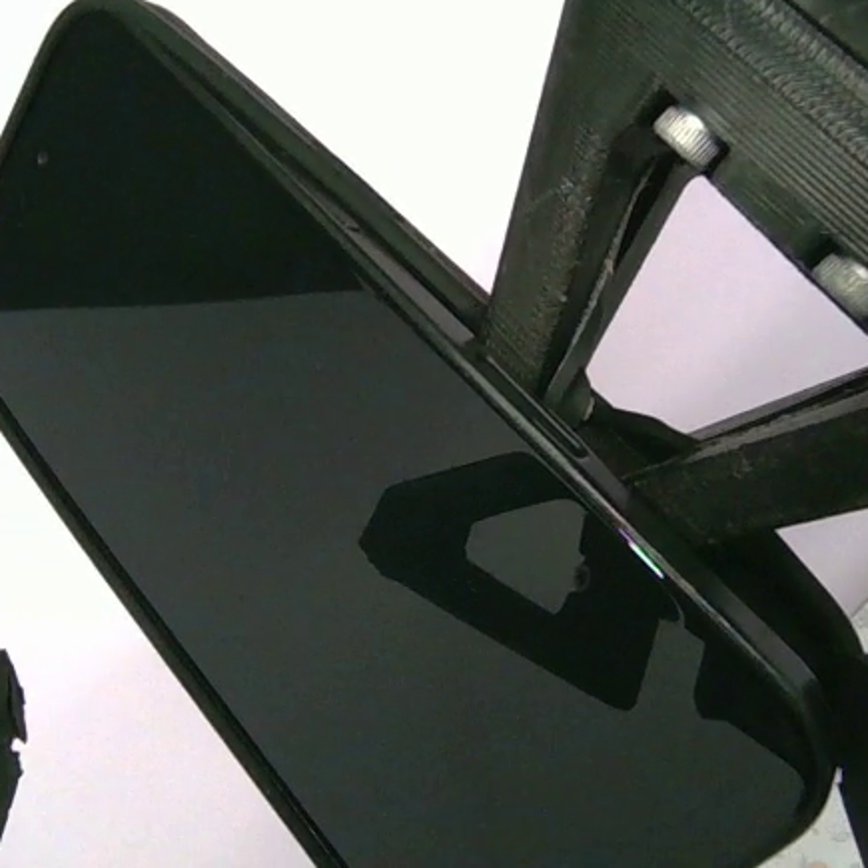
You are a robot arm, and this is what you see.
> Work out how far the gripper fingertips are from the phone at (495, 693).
Approx. 1.5 centimetres.
